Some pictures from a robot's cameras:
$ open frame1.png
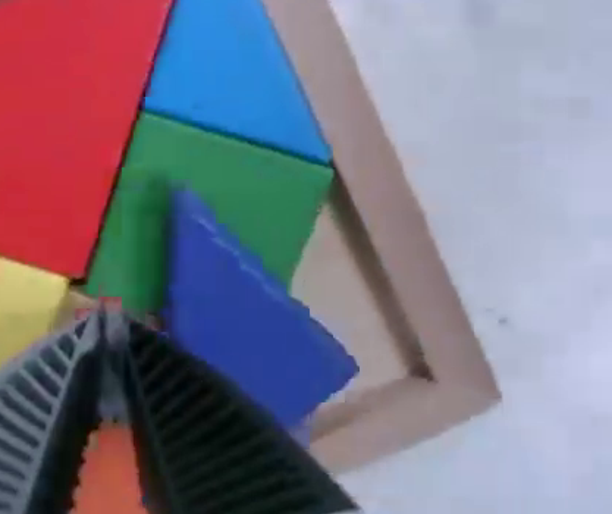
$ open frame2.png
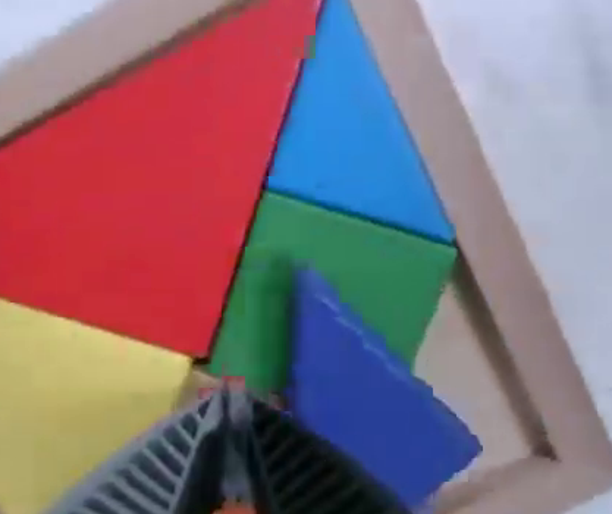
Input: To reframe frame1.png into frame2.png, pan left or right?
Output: left
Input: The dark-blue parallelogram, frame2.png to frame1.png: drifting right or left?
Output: left
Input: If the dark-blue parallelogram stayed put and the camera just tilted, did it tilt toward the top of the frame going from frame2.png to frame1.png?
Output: no
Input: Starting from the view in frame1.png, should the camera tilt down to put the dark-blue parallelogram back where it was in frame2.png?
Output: no
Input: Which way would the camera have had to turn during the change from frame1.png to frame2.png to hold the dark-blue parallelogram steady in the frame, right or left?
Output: right
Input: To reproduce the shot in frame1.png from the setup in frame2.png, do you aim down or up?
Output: down
